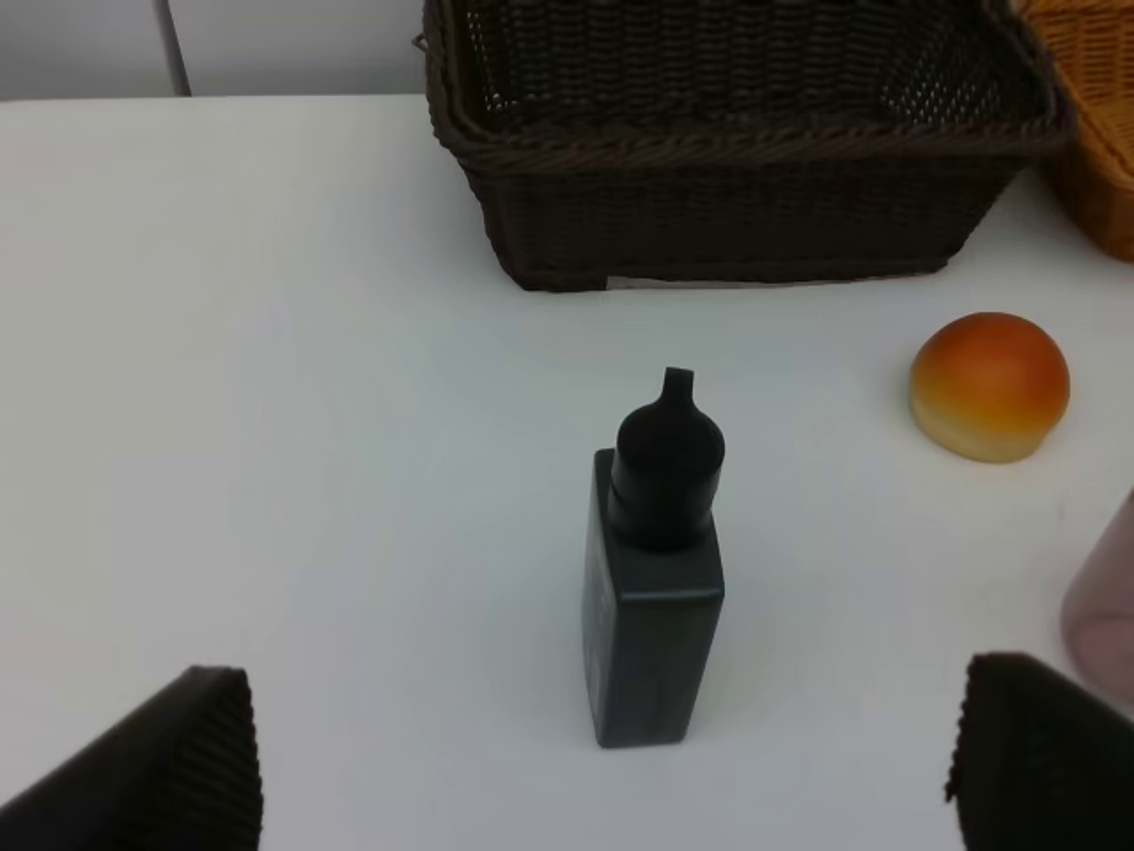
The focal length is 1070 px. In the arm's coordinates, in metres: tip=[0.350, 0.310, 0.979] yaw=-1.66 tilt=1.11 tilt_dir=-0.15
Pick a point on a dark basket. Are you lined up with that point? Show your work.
Dark basket: pixel (745, 213)
Spot straight below the gripper: below the picture
Offset right in the picture ~ 0.098 m
Offset up in the picture ~ 0.339 m
Picture right, in the arm's axes = (cos(yaw), sin(yaw)) = (cos(-1.66), sin(-1.66)) = (-0.089, -0.996)
Picture up, in the arm's axes = (-sin(yaw), cos(yaw)) = (0.996, -0.089)
Move = offset right * picture right + offset up * picture up = 0.098 * (-0.089, -0.996) + 0.339 * (0.996, -0.089) = (0.329, -0.128) m
Target = tip + move = (0.350, 0.310) + (0.329, -0.128) = (0.679, 0.182) m
Distance to move = sqrt(0.329**2 + (-0.128)**2) = 0.353 m
Lined up (within 0.02 m)? 0.353 >= 0.02, so no
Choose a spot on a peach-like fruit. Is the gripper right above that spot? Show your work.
Peach-like fruit: pixel (991, 383)
Spot straight below the gripper: below the picture
Offset right in the picture ~ 0.198 m
Offset up in the picture ~ 0.254 m
Picture right, in the arm's axes = (cos(yaw), sin(yaw)) = (cos(-1.66), sin(-1.66)) = (-0.089, -0.996)
Picture up, in the arm's axes = (-sin(yaw), cos(yaw)) = (0.996, -0.089)
Move = offset right * picture right + offset up * picture up = 0.198 * (-0.089, -0.996) + 0.254 * (0.996, -0.089) = (0.235, -0.220) m
Target = tip + move = (0.350, 0.310) + (0.235, -0.220) = (0.585, 0.090) m
Distance to move = sqrt(0.235**2 + (-0.220)**2) = 0.322 m
Lined up (within 0.02 m)? 0.322 >= 0.02, so no
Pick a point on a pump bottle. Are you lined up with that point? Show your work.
Pump bottle: pixel (656, 587)
Spot straight below the gripper: below the picture
Offset right in the picture ~ 0.035 m
Offset up in the picture ~ 0.101 m
Picture right, in the arm's axes = (cos(yaw), sin(yaw)) = (cos(-1.66), sin(-1.66)) = (-0.089, -0.996)
Picture up, in the arm's axes = (-sin(yaw), cos(yaw)) = (0.996, -0.089)
Move = offset right * picture right + offset up * picture up = 0.035 * (-0.089, -0.996) + 0.101 * (0.996, -0.089) = (0.097, -0.044) m
Target = tip + move = (0.350, 0.310) + (0.097, -0.044) = (0.447, 0.266) m
Distance to move = sqrt(0.097**2 + (-0.044)**2) = 0.107 m
Lined up (within 0.02 m)? 0.107 >= 0.02, so no
